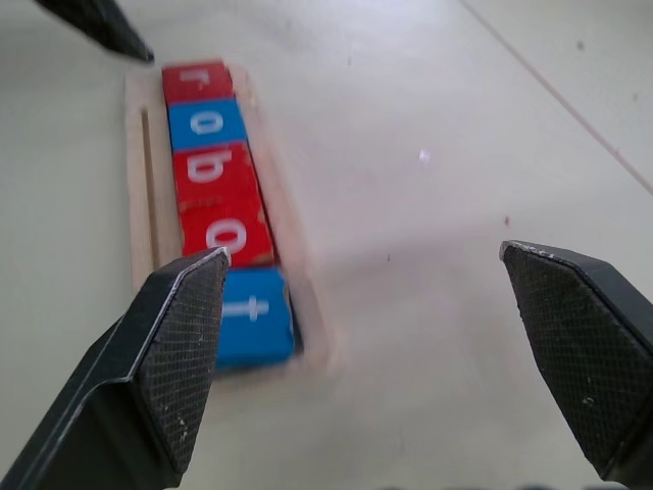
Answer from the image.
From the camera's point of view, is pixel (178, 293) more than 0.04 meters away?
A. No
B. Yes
B.
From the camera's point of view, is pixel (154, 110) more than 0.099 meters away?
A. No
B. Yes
B.
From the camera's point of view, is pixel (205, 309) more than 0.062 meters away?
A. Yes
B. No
A.
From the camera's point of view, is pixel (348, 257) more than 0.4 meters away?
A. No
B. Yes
A.
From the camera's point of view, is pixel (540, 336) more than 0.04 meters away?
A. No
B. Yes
B.
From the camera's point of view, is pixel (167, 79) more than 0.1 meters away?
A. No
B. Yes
B.
